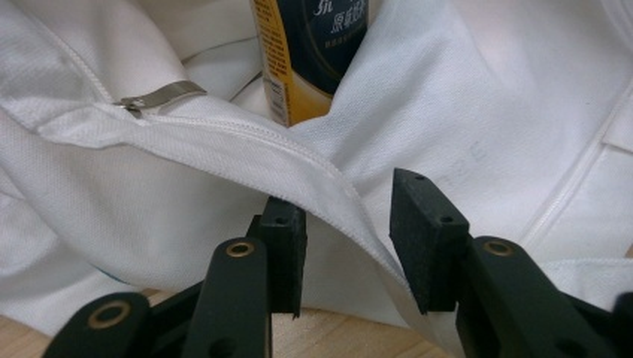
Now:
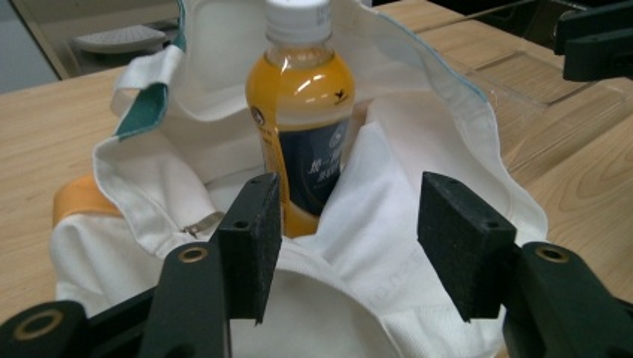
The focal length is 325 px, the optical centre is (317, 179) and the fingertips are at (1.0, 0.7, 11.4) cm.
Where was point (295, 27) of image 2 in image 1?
out of view
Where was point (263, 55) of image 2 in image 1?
out of view
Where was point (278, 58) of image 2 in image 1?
out of view
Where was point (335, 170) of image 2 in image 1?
[359, 17]
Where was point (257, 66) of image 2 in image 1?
out of view
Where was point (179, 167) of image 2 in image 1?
[136, 18]
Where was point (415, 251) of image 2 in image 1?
[477, 145]
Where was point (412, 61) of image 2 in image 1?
out of view
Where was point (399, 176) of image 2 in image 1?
[459, 31]
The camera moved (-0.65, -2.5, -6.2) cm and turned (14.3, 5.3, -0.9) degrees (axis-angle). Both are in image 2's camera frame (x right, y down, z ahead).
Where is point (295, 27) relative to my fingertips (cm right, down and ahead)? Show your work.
Same point in image 1: out of view, so can't triangulate
Depth ≈ 14.5 cm
Right of the camera = (x − centre x) × depth ÷ focal length = (295 − 317) × 14.5 ÷ 325 = -1.0 cm
Down from the camera = (y − centre y) × depth ÷ focal length = (27 − 179) × 14.5 ÷ 325 = -6.8 cm
From the fingertips = (right, down, depth) − fingertips = (-1.0, -6.8, 14.5) − (1.0, 0.7, 11.4) = (-2.0, -7.5, 3.1) cm
Between the fingers? no
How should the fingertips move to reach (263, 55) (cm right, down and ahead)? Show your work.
Same point in image 1: out of view, so can't triangulate
Depth ≈ 16.7 cm
Right of the camera = (x − centre x) × depth ÷ focal length = (263 − 317) × 16.7 ÷ 325 = -2.8 cm
Down from the camera = (y − centre y) × depth ÷ focal length = (55 − 179) × 16.7 ÷ 325 = -6.4 cm
From the fingertips = (right, down, depth) − fingertips = (-2.8, -6.4, 16.7) − (1.0, 0.7, 11.4) = (-3.8, -7.1, 5.3) cm
Between the fingers? no
